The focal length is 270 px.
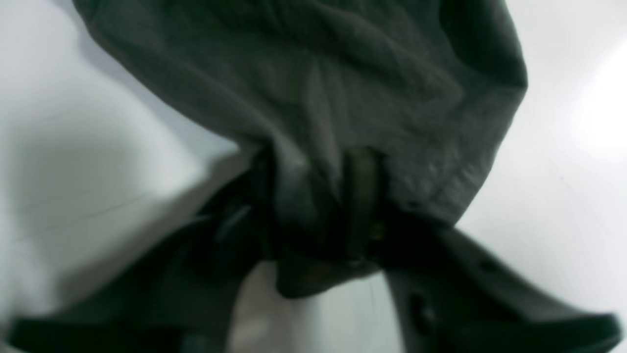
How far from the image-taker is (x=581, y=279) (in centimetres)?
15.7

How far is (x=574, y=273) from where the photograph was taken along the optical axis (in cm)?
15.7
